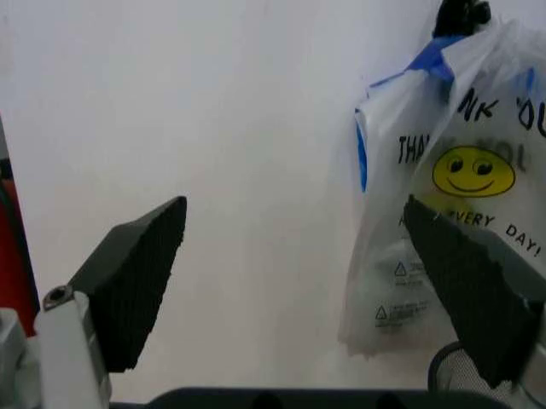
point (302,326) depth value: 0.535 m
point (247,333) depth from viewpoint: 0.546 m
point (302,326) to point (460,33) dist: 0.441 m
point (102,200) depth value: 0.519 m
